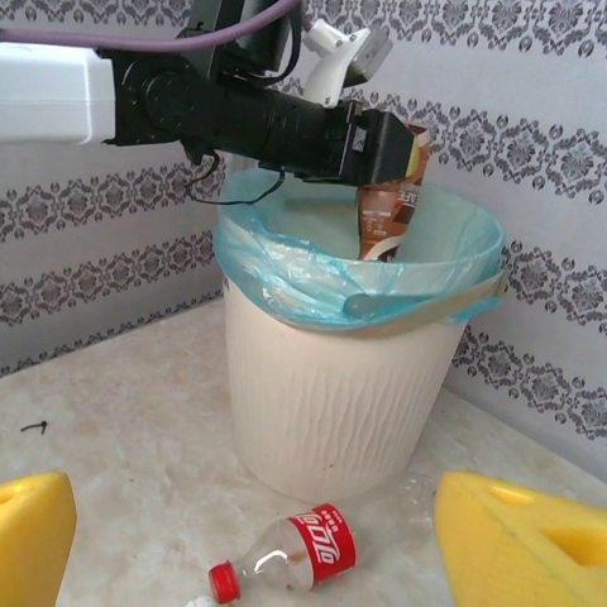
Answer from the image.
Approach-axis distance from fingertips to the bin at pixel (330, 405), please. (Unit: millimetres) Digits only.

298

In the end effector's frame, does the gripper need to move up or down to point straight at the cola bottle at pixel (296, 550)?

down

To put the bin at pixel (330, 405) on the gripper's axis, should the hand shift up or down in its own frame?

down

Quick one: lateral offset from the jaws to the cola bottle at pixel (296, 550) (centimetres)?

3.8 to the right

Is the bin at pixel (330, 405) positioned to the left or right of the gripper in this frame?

right

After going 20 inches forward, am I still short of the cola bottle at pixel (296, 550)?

No.

